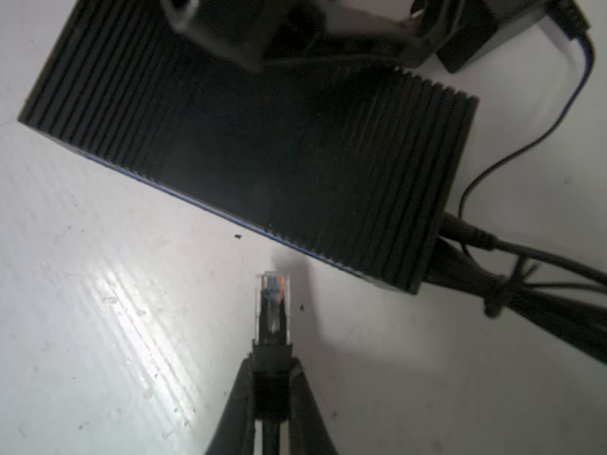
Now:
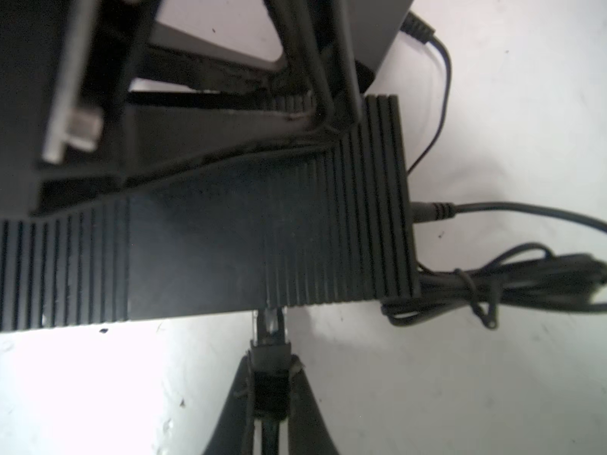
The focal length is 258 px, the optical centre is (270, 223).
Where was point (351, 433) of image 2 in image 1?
[436, 344]
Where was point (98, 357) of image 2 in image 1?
[224, 250]
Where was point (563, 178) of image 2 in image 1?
out of view
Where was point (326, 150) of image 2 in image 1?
moved
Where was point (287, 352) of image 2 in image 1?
on the gripper
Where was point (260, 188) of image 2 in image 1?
moved
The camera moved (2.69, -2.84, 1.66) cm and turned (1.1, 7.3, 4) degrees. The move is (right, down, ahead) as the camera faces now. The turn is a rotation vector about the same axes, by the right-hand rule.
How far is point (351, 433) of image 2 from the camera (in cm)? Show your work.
In image 1: (436, 344)
Lens distortion: small, but non-square pixels can throw off triangulation
Depth by eye: about 9.4 cm
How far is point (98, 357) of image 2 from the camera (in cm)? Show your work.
In image 1: (224, 250)
Lens distortion: small, but non-square pixels can throw off triangulation
Depth by eye: about 8.7 cm
